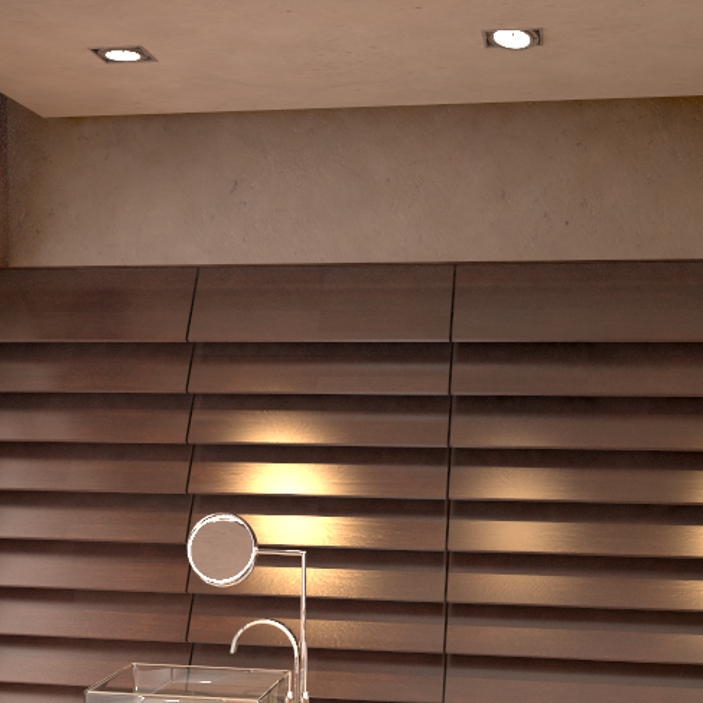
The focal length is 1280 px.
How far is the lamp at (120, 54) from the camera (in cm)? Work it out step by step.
Edge pixels: (98, 56), (150, 54)
True size ~ 15.7 cm
Size in the image = sqrt((150 - 98)**2 + (56 - 54)**2) = 52 px
Distance from the camera = focal length * true size / size in the image = 1280 * 15.7 / 52 = 386.5 cm
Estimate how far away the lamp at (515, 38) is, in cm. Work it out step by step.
Edge pixels: (485, 39), (540, 39)
True size ~ 15.7 cm
Size in the image = 540 - 485 = 55 px
Distance from the camera = focal length * true size / size in the image = 1280 * 15.7 / 55 = 365.4 cm
